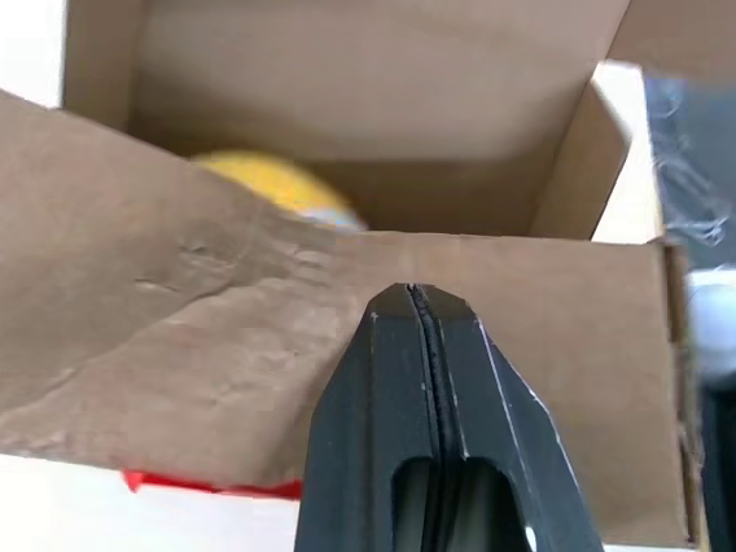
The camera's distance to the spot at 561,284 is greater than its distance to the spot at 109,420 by 2 cm.
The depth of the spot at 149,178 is 11 cm.
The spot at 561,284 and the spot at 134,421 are 8 cm apart.
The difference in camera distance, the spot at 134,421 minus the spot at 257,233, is -3 cm.
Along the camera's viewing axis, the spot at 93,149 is 10 cm out.
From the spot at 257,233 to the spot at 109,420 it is 5 cm.
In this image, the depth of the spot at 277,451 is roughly 8 cm.
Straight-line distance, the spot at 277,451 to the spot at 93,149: 7 cm.
